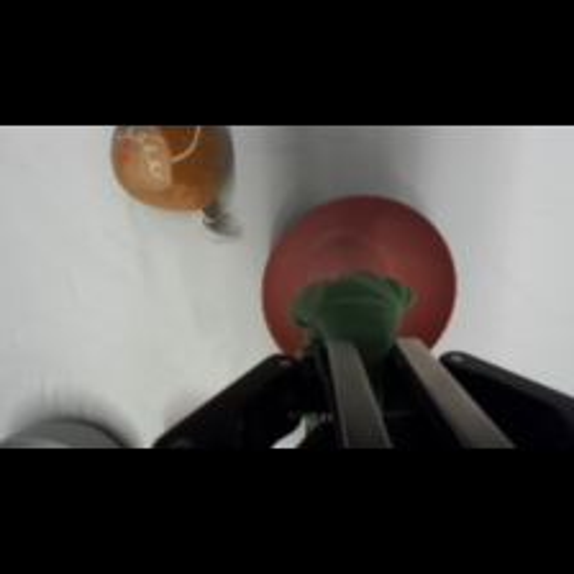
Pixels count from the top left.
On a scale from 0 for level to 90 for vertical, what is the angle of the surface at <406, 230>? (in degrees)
62 degrees.
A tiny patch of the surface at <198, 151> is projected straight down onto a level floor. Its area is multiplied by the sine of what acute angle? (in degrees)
48 degrees.
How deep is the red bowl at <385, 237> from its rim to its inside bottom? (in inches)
2.0 inches.
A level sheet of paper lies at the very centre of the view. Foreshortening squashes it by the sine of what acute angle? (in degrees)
78 degrees.
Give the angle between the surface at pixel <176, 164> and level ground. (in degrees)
23 degrees.
